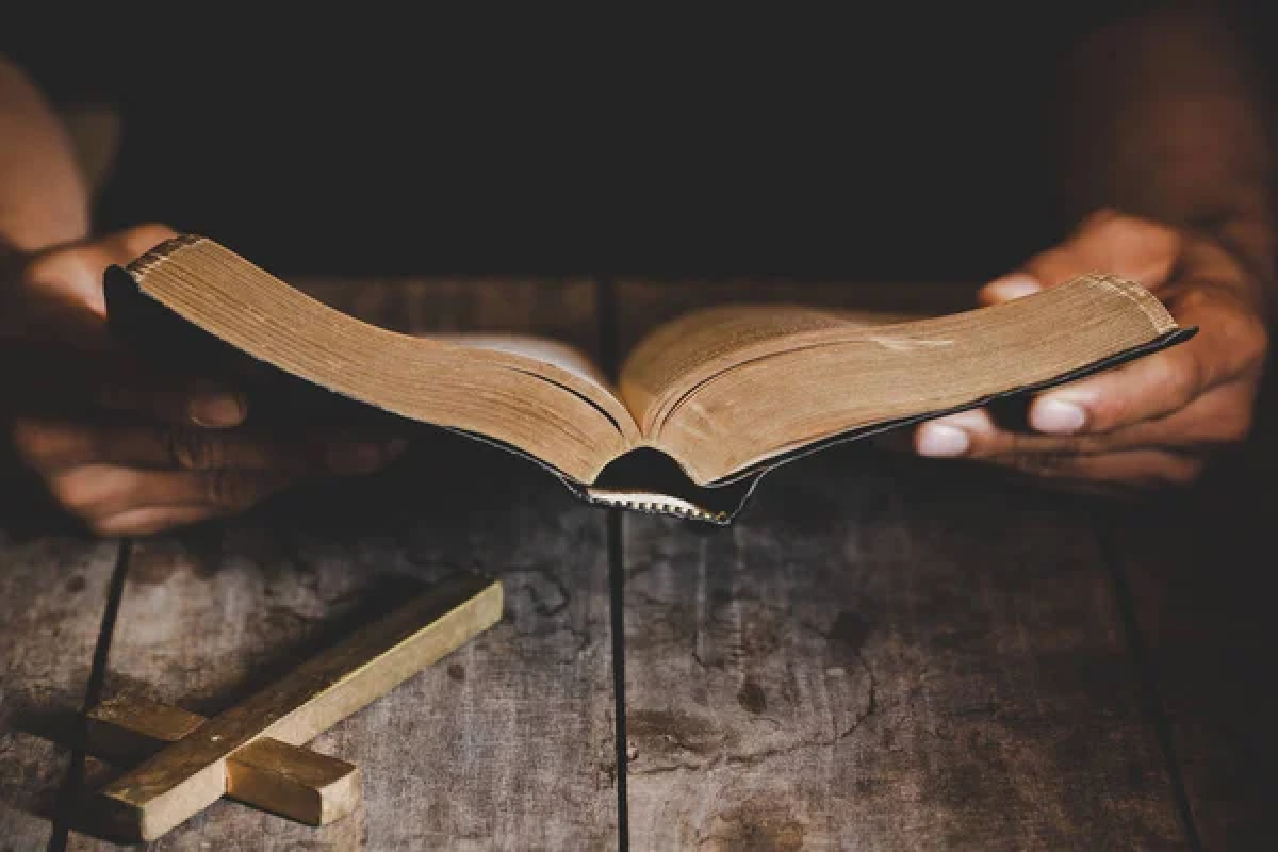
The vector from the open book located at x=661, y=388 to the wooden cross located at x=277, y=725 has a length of 13.4 cm.
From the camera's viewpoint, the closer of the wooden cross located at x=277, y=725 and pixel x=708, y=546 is the wooden cross located at x=277, y=725.
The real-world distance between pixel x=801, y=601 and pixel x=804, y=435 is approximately 9.3 cm.
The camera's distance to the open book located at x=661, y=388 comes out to 60.1 cm.
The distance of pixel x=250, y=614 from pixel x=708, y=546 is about 13.9 cm.
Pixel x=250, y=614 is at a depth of 64.0 cm.
